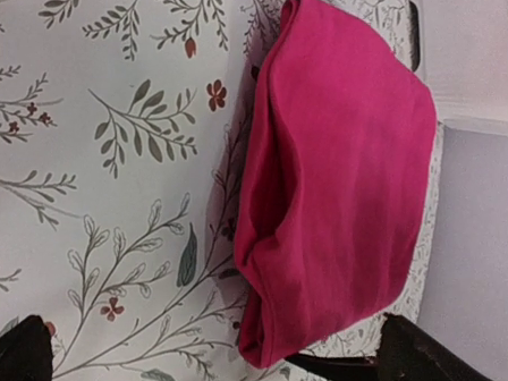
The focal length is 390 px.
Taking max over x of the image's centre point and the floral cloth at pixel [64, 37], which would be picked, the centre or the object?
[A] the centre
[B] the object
A
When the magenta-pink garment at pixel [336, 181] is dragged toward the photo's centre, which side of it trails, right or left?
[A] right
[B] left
A
